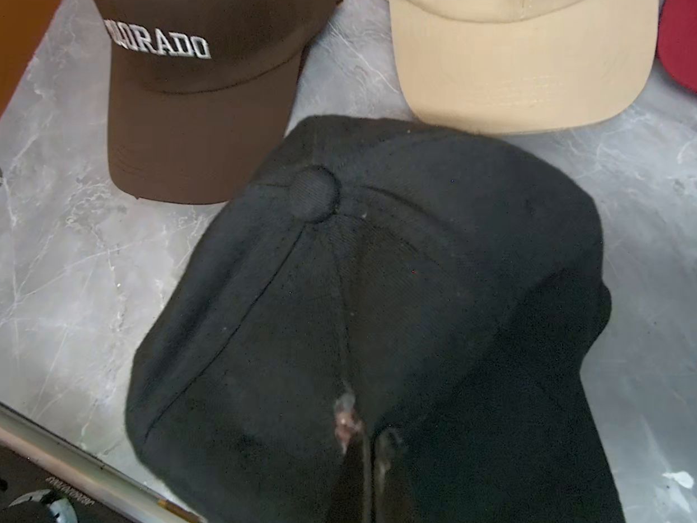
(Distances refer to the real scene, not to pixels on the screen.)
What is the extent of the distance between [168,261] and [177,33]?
0.16 meters

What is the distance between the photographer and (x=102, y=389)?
311mm

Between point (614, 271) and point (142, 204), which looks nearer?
point (614, 271)

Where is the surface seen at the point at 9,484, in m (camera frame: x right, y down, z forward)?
(-0.251, 0.154, 0.308)

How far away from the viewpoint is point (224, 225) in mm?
126

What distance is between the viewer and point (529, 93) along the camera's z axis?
0.23 meters

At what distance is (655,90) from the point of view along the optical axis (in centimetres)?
23.6

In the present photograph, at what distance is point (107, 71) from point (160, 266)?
21.9cm

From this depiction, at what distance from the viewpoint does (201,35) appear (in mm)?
254

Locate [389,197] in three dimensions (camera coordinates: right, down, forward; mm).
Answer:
(12, -17, 107)

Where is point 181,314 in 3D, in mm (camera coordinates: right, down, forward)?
(-54, 16, 129)

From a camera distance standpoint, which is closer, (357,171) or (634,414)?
(357,171)

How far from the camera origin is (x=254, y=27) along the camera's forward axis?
0.862 feet

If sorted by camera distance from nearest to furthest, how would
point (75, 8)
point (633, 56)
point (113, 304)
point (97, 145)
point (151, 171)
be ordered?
point (633, 56) < point (151, 171) < point (113, 304) < point (97, 145) < point (75, 8)

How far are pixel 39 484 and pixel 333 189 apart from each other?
0.34 metres

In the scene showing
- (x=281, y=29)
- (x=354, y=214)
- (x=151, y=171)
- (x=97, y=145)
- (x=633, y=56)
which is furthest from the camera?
(x=97, y=145)

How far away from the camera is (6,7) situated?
0.43m

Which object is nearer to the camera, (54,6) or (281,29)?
(281,29)

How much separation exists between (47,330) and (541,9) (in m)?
0.45

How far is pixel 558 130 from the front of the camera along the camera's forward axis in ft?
0.75

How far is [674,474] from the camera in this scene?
0.642 ft

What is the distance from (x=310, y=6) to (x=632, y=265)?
28.0 cm

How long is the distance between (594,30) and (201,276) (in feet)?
0.91
